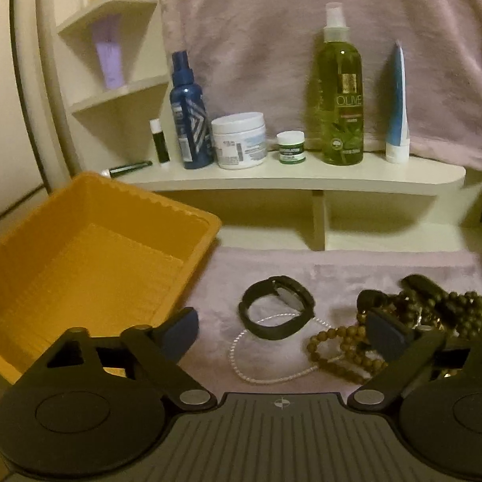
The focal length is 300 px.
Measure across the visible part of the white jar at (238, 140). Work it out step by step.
True size ~ 6.1 cm
Edge pixels: (214, 144), (265, 137)
Apparent size = sqrt((265 - 214)**2 + (144 - 137)**2) = 51 px
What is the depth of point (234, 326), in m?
0.27
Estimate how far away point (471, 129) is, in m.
0.29
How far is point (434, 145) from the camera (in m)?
0.31
